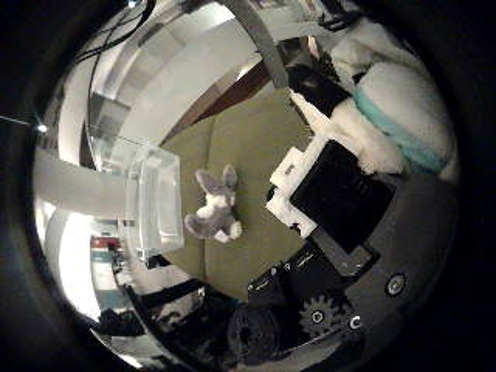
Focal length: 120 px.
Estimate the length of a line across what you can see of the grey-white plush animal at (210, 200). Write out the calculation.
Physical size ~ 15.6 cm
Edge pixels: (208, 174), (214, 237)
Size in the image = sqrt((214 - 208)**2 + (237 - 174)**2) = 63 px
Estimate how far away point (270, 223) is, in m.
0.278
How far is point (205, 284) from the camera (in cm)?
45.5
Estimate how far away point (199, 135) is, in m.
0.504
